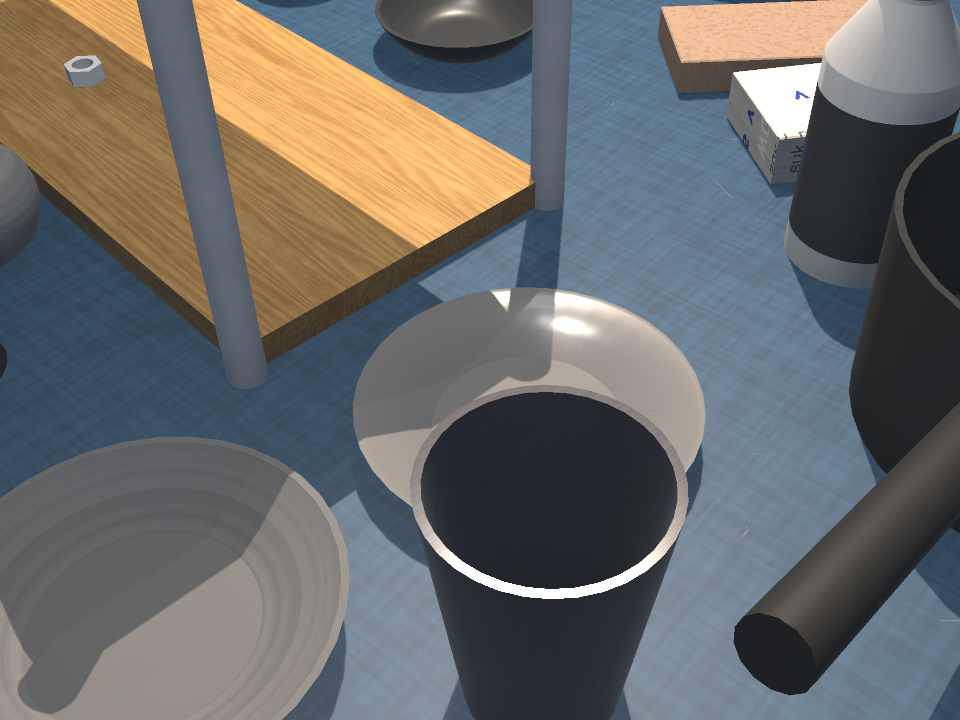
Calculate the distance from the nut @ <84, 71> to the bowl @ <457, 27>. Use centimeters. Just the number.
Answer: 23.5
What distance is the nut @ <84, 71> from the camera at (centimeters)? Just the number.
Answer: 65.1
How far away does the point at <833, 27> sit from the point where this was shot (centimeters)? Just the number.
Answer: 68.4
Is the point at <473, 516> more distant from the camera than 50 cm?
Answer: No.
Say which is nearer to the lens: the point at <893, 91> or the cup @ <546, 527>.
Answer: cup @ <546, 527>
